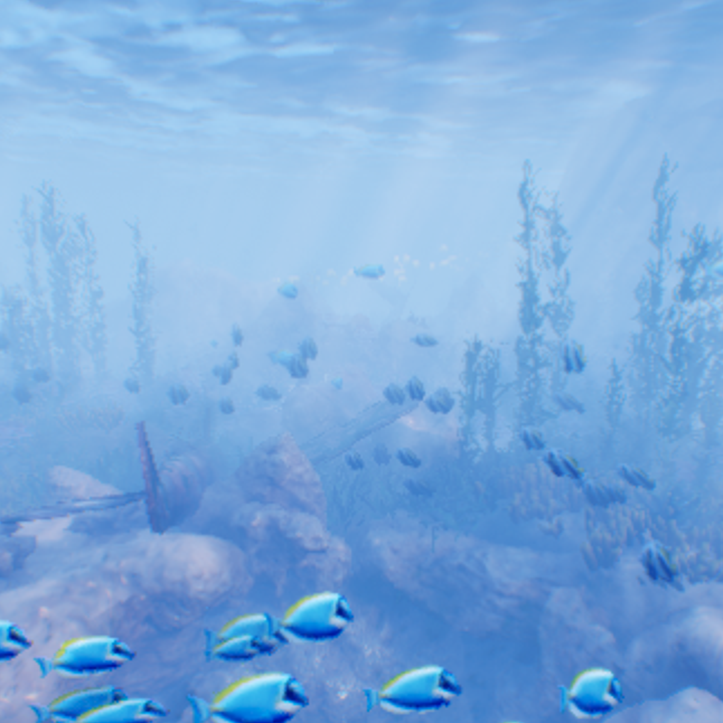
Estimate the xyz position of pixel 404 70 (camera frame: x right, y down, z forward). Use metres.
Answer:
(1.54, -10.44, 27.24)

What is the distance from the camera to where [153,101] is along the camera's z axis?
33070 millimetres

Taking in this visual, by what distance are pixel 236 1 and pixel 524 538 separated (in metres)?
15.7

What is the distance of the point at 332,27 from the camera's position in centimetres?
2225

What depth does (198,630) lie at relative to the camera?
14.1 m

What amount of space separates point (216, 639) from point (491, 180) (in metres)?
65.2

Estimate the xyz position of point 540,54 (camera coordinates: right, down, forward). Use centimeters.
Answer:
(598, -1010, 2505)

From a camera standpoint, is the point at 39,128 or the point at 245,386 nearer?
the point at 245,386

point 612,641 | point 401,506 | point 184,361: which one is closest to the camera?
point 612,641

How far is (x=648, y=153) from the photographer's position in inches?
1349

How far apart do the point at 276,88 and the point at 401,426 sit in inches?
651

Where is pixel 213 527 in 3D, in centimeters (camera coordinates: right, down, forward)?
(-321, 365, 1526)

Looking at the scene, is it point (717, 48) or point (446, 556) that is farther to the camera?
point (717, 48)

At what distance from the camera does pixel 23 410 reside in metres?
23.2

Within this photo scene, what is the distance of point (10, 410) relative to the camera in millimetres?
22771

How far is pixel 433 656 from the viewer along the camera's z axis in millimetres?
14985

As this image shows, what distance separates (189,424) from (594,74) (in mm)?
20174

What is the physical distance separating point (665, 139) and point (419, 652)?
2636 centimetres

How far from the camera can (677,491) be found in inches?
637

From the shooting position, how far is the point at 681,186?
34.9m

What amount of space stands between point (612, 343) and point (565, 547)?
79.0 ft

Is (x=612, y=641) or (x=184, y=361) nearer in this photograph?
(x=612, y=641)

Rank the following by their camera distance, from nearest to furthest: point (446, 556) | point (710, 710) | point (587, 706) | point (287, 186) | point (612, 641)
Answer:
point (587, 706), point (710, 710), point (612, 641), point (446, 556), point (287, 186)
